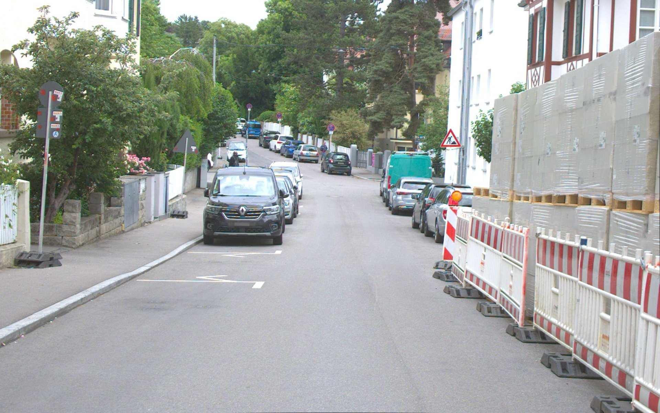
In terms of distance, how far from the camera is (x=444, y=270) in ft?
67.8

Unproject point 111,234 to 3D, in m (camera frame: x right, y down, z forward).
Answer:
(-4.62, 0.69, 25.19)

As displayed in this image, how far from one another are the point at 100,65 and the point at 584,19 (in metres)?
15.6

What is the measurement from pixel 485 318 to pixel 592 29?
749 inches

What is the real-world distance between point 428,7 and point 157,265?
6227 cm

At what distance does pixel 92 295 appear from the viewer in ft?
47.4

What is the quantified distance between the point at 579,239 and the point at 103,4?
21.7 m

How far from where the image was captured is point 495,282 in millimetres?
14912

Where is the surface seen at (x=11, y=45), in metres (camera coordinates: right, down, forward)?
(-6.47, -3.19, 24.09)

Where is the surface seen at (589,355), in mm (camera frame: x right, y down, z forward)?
(2090, 1216, 9405)

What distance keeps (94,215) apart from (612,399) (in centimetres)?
1706

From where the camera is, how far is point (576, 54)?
33.1 m

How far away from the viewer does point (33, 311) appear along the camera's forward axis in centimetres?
1257

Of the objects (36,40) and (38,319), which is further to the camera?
(36,40)

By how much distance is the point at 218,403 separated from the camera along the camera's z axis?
26.6ft

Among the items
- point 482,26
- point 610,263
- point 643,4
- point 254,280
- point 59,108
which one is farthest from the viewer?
point 482,26

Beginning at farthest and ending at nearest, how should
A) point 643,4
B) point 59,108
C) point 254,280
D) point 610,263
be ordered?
point 643,4, point 59,108, point 254,280, point 610,263

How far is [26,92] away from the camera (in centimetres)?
2168

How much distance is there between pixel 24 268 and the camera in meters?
18.0

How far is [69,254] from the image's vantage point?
2110cm

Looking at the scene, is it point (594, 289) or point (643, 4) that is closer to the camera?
point (594, 289)

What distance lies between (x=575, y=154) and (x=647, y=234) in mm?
3009

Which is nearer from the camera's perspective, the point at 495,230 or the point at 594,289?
the point at 594,289
